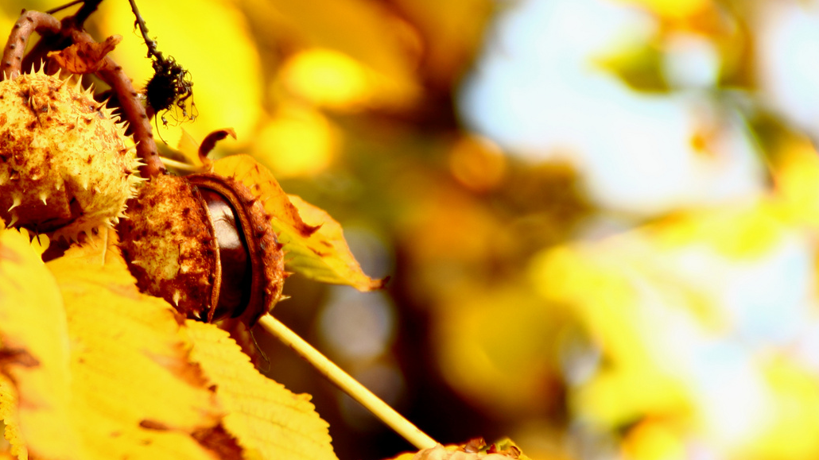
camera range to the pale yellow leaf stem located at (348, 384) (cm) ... 43
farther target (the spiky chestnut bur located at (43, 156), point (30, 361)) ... spiky chestnut bur located at (43, 156)
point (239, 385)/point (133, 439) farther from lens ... point (239, 385)
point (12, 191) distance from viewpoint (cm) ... 36
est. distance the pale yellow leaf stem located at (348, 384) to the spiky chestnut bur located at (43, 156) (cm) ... 13
